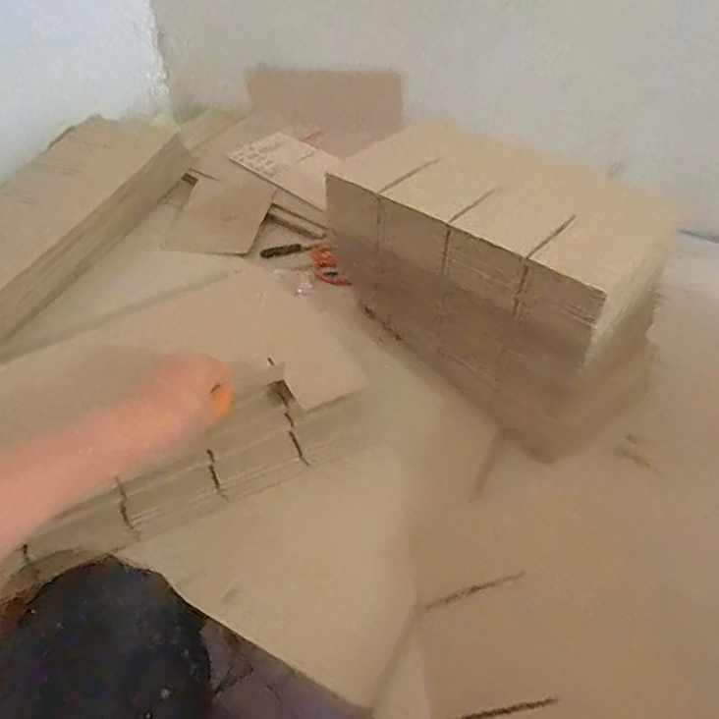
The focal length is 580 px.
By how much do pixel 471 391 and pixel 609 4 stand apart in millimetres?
578

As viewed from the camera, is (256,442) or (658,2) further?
(658,2)

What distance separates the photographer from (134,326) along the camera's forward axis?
2.054ft

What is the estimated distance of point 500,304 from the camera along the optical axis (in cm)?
52.8

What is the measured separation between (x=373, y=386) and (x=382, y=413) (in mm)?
34

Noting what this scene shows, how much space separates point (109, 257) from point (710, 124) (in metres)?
0.840

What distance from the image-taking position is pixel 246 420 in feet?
1.839

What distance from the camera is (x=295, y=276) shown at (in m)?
0.724

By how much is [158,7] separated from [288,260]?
64.3 centimetres

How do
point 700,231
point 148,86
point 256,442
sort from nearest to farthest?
point 256,442 → point 700,231 → point 148,86

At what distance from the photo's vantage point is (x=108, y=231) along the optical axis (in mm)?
792

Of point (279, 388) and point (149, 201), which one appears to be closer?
point (279, 388)

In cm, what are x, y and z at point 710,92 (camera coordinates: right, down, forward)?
(46.8, -35.6, 77.5)

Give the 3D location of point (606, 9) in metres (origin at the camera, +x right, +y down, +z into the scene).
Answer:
(0.332, -0.471, 0.782)

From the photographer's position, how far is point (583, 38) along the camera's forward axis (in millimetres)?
809

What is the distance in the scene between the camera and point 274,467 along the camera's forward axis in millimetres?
552

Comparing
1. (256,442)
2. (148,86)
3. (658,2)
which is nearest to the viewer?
(256,442)

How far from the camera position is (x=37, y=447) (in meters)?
0.364

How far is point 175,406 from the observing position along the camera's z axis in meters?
0.433

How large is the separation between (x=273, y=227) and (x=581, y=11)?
1.691 ft

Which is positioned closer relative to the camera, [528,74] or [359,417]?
[359,417]

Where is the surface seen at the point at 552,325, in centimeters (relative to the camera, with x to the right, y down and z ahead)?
(16.5, -2.9, 49.7)

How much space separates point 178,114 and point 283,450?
33.24 inches
